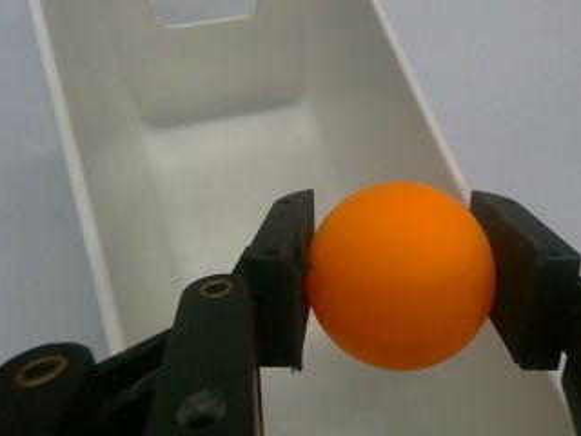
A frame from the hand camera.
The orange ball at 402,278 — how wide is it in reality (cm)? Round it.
4
